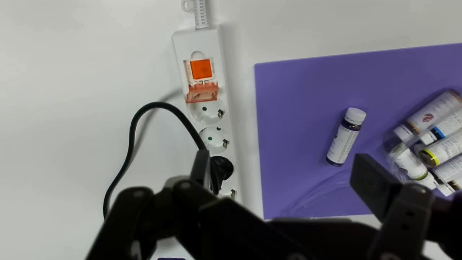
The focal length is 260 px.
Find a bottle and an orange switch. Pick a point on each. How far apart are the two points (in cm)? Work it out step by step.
Bottle: at (350, 125), depth: about 33.7 cm
Orange switch: at (201, 66), depth: about 29.0 cm
Offset across the image: about 19.5 cm
Depth offset = 33.7 - 29.0 = 4.7 cm
Distance = sqrt(offset across the image^2 + depth offset^2) = sqrt(19.5^2 + 4.7^2) = 20.1 cm
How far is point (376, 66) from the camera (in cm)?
32.1
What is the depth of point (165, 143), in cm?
38.3
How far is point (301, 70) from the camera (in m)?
0.33
